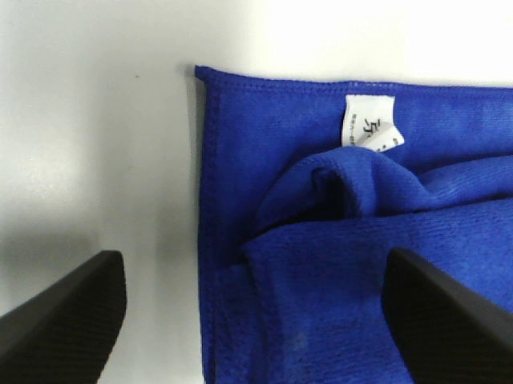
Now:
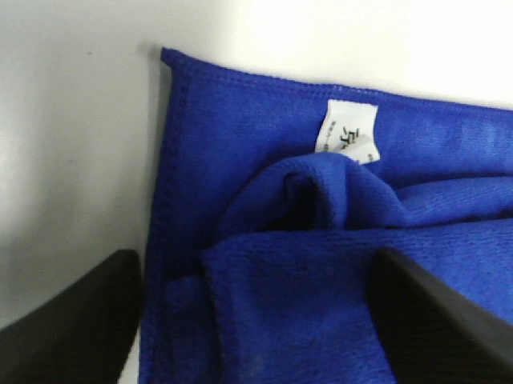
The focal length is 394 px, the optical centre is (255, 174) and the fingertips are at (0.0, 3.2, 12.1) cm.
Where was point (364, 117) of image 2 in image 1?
[383, 107]
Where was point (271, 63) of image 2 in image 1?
[289, 68]
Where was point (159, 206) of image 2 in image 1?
[204, 200]
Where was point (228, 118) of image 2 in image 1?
[256, 120]
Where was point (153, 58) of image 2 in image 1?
[189, 75]
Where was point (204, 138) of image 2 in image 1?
[238, 139]
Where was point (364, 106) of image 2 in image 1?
[381, 97]
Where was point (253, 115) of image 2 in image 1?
[278, 115]
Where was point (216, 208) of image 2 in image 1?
[253, 198]
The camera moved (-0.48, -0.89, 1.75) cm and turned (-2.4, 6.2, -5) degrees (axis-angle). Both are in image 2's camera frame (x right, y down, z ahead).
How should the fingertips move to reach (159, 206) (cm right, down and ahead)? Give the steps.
Match in image 1: (204, 200)
Lens distortion: small
Corrected for the turn = (204, 200) rotated by (2.4, -6.2, 5) degrees = (159, 177)
Disparity in y = 177 - 206 = -29 px
Pixels from centre = 177 - 174 = 3 px
Depth = (focal length * move down - pixels from centre * move ahead) / disparity = (394 * (-0.89) - 3 * 1.75) / (-29) = (-350.66 - 5.25) / (-29) = -355.91 / (-29) = 12.3 cm
Right of the camera = (x - centre x) * depth / focal length = (159 - 255) * 12.3 / 394 = -3.0 cm
Down from the camera = (y - centre y) * depth / focal length = (206 - 174) * 12.3 / 394 = 1.0 cm
Offset = (right, down, depth) - fingertips = (-3.0, 1.0, 12.3) - (0.0, 3.2, 12.1) = (-3.0, -2.2, 0.2) cm
Between the fingers? no
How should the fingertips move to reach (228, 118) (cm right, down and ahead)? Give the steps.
Match in image 1: (256, 120)
Lens distortion: small
Corrected for the turn = (256, 120) rotated by (2.4, -6.2, 5) degrees = (219, 101)
Disparity in y = 101 - 118 = -17 px
Pixels from centre = 101 - 174 = -73 px
Depth = (focal length * move down - pixels from centre * move ahead) / disparity = (394 * (-0.89) - (-73) * 1.75) / (-17) = (-350.66 - (-127.75)) / (-17) = -222.91 / (-17) = 13.1 cm
Right of the camera = (x - centre x) * depth / focal length = (228 - 255) * 13.1 / 394 = -0.9 cm
Down from the camera = (y - centre y) * depth / focal length = (118 - 174) * 13.1 / 394 = -1.9 cm
Offset = (right, down, depth) - fingertips = (-0.9, -1.9, 13.1) - (0.0, 3.2, 12.1) = (-0.9, -5.1, 1.0) cm
Between the fingers? no
